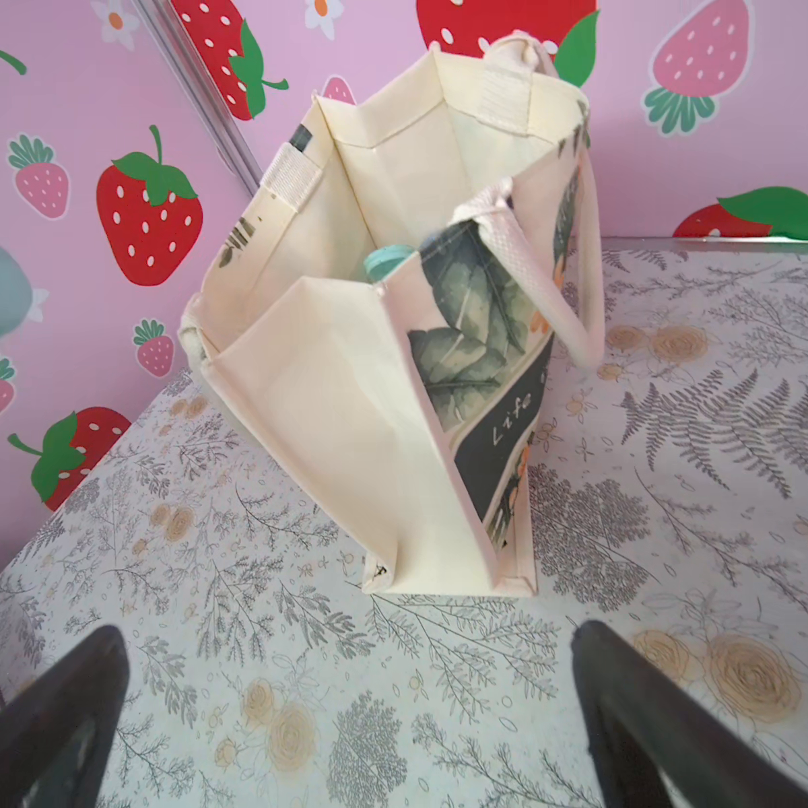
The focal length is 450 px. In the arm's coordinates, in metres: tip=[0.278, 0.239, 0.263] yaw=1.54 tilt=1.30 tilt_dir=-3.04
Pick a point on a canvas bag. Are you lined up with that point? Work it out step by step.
Canvas bag: at (383, 382)
Where the gripper would land if lowered straight down: below the image
Error right in the image: about -0.004 m
Error up in the image: about 0.129 m
Image right, in the arm's axes = (cos(yaw), sin(yaw)) = (cos(1.54), sin(1.54)) = (0.031, 1.000)
Image up, in the arm's axes = (-sin(yaw), cos(yaw)) = (-1.000, 0.031)
Move = error right * image right + error up * image up = -0.004 * (0.031, 1.000) + 0.129 * (-1.000, 0.031) = (-0.129, 0.000) m
New position = tip + move = (0.278, 0.239) + (-0.129, 0.000) = (0.149, 0.239) m
Length of the move = sqrt((-0.129)^2 + 0.000^2) = 0.129 m
Lined up (within 0.02 m)? 0.129 >= 0.02, so no
